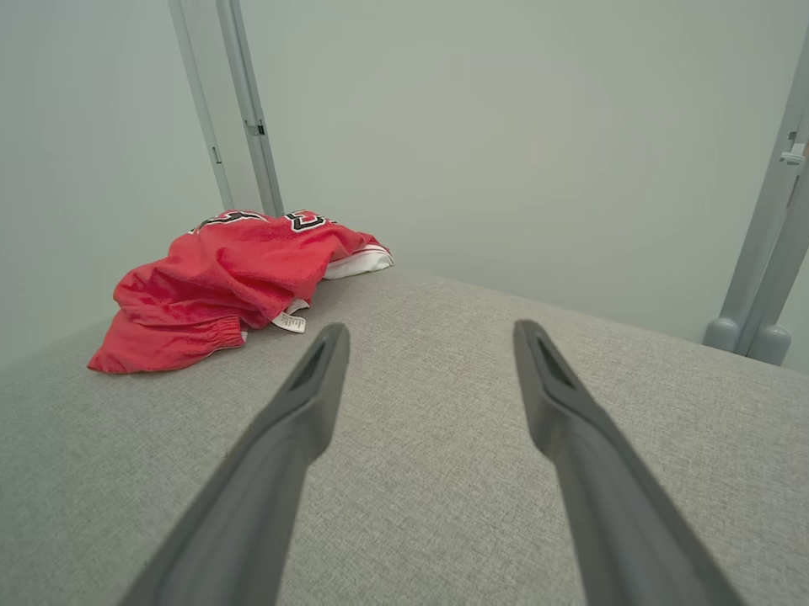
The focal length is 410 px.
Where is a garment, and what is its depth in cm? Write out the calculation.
Position in the image: (242, 270)
Opposite edges: (98, 350), (335, 222)
Apparent size = sqrt((335 - 98)**2 + (350 - 222)**2) = 269 px
Physical size ~ 23.9 cm
Distance from the camera = focal length * physical size / apparent size = 410 * 23.9 / 269 = 36.4 cm
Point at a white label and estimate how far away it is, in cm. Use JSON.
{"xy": [286, 322], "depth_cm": 37.2}
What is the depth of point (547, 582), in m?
0.178
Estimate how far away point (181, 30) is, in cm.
70.7
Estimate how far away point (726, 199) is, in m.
0.511
